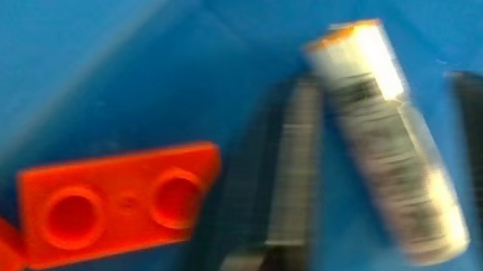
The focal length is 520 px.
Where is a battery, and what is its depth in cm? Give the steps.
Location: (387, 133)
Endpoints: (338, 26), (443, 261)
Size in pixels = √((443 - 338)² + (261 - 26)²) = 257 px
Actual size ≈ 5.3 cm
Distance = focal length · actual size / size in pixels = 520 · 5.3 / 257 = 10.7 cm
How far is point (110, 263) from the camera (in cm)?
9.9
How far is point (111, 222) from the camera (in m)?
0.088
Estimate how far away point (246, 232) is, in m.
0.062
